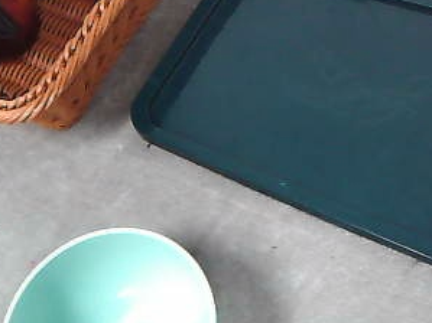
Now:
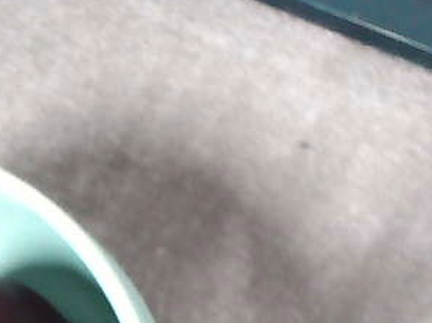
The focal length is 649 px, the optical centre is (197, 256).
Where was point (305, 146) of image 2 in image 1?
[274, 247]
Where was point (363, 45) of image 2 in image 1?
[300, 210]
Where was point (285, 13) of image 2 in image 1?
[269, 197]
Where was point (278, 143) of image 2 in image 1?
[263, 246]
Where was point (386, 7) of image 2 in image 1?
[307, 196]
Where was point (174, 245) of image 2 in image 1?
[217, 286]
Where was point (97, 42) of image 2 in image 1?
[190, 204]
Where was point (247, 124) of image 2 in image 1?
[251, 238]
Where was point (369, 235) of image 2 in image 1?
[298, 282]
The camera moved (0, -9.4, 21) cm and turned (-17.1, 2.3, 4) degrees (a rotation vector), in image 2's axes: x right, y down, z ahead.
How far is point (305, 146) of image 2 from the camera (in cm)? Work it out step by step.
Same point in image 1: (274, 247)
Lens distortion: small
Without the rotation = (274, 247) rotated by (17.1, -2.3, -4) degrees = (243, 42)
Disparity in y = 42 - 146 = -104 px
Pixels from centre = 42 - 256 = -214 px
Depth = (focal length × move down - pixels from centre × move ahead) / disparity = (649 × (-9.4) - (-214) × 21) / (-104) = (-6100.6 - (-4494)) / (-104) = -1606.6 / (-104) = 15.4 cm
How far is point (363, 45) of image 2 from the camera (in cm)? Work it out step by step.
Same point in image 1: (300, 210)
Lens distortion: small
Without the rotation = (300, 210) rotated by (17.1, -2.3, -4) degrees = (269, -1)
Disparity in x = 269 - 363 = -94 px
Pixels from centre = 269 - 197 = 72 px
Depth = (focal length × move right - pixels from centre × move ahead) / disparity = (649 × 0 - 72 × 21) / (-94) = (0 - 1512) / (-94) = -1512 / (-94) = 16.1 cm
